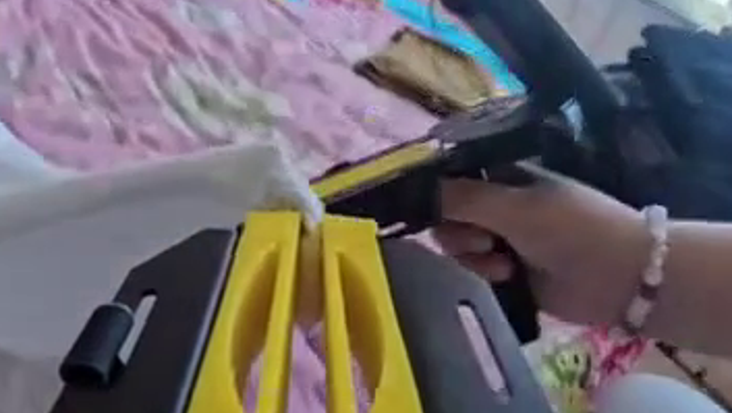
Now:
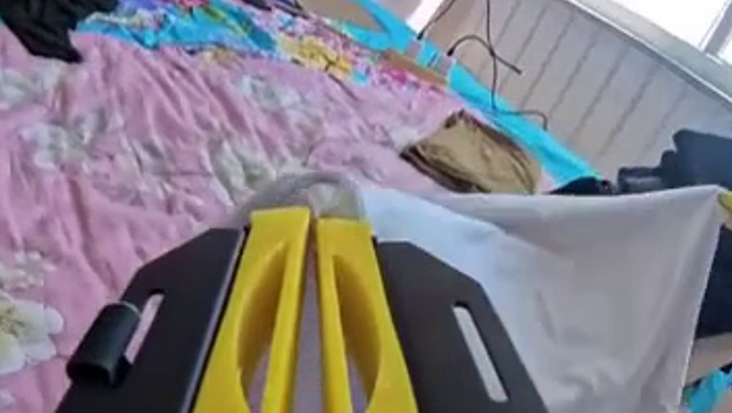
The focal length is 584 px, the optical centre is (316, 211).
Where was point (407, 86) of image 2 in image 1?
[344, 6]
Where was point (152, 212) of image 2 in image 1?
[100, 144]
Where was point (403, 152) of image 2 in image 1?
[356, 67]
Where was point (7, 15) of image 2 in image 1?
out of view
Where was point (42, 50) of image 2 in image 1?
out of view
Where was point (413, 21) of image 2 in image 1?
out of view
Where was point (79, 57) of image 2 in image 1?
out of view
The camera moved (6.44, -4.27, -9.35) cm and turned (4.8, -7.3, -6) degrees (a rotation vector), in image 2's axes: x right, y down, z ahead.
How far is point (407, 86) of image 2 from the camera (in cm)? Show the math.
Same point in image 1: (344, 6)
Lens distortion: small
With the camera's turn undone = (344, 6) rotated by (-4.8, 7.3, 6) degrees = (436, 64)
Parallax in x = 436 - 407 = 29 px
Pixels from centre = 436 - 316 = 120 px
Depth = (focal length * move right - pixels from centre * move ahead) / parallax = (584 * 6.44 - 120 * (-9.35)) / 29 = (3760.96 - (-1122)) / 29 = 4882.96 / 29 = 168.4 cm
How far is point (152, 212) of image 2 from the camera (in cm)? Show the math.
Same point in image 1: (100, 144)
Lens distortion: too large to triangulate
Estimated depth ~ 75.5 cm
